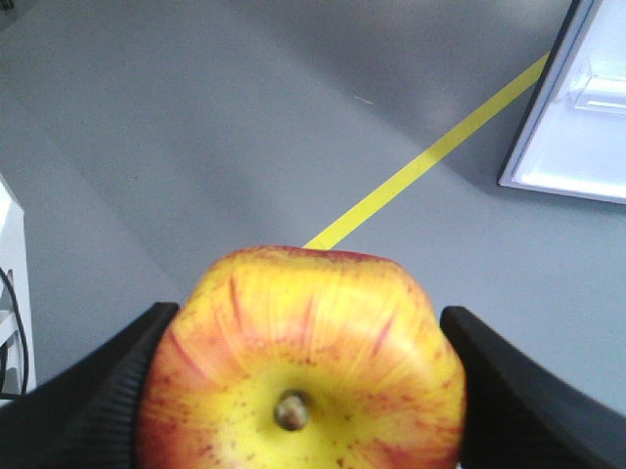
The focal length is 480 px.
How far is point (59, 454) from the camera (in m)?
0.063
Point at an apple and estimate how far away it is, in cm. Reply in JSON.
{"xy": [303, 359], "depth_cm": 9.3}
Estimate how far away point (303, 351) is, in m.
0.093
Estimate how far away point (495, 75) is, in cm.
158.9
